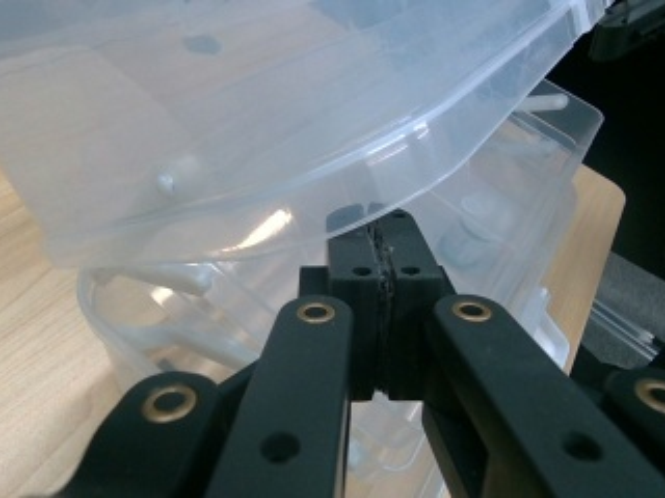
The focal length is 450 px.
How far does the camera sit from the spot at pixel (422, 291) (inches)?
3 in
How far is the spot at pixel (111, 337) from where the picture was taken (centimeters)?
28 cm
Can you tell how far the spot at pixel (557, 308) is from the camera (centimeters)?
41 cm
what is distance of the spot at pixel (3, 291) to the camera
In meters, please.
0.29 m
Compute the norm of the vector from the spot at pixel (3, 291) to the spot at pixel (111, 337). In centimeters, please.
8 cm
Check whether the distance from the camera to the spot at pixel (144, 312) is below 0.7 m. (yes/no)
yes
